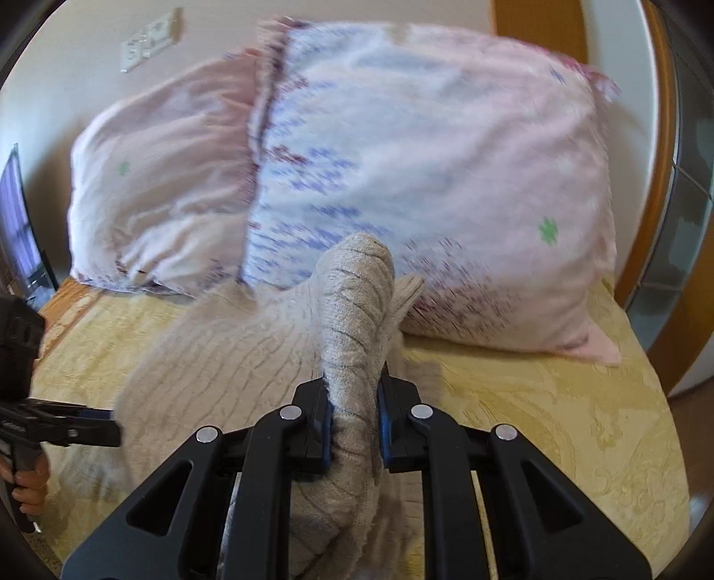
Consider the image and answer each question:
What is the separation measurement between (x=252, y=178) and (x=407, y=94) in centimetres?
20.0

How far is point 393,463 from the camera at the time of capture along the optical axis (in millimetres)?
66

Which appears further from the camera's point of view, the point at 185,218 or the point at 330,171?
the point at 185,218

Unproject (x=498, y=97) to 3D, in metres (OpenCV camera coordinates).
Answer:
(0.132, -0.180, 0.186)

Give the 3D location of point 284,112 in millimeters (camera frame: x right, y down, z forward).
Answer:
(-79, -195, 249)

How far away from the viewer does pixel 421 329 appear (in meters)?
0.250

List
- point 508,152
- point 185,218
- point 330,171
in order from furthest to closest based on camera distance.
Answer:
point 185,218, point 330,171, point 508,152

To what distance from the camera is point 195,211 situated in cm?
29.5

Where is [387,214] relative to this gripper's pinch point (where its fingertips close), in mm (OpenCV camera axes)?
(23, -98, 87)

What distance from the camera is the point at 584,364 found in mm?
225

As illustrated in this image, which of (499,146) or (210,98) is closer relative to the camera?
(499,146)

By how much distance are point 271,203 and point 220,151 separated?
0.111 m

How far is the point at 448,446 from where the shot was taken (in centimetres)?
6.3

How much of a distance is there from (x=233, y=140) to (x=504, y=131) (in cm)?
29.3

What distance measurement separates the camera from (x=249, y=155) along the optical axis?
0.285 m

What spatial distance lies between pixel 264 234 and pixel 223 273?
0.088 meters

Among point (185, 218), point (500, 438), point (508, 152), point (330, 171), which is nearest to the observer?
point (500, 438)

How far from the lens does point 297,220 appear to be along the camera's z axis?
0.248 meters

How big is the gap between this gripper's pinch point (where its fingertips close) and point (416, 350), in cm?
14.5

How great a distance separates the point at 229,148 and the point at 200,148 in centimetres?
4.0

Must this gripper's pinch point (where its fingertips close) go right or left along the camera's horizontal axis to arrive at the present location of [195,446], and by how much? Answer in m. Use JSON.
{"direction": "left", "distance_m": 0.047}

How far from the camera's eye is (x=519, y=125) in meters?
0.181

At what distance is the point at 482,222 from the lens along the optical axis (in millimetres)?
197

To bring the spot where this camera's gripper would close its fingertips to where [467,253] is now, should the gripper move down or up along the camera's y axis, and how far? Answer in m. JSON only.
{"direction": "up", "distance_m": 0.066}

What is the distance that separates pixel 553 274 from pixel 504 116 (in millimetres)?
146

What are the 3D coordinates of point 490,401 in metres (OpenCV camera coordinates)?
(0.116, 0.097, 0.208)

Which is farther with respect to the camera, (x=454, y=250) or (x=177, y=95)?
(x=177, y=95)
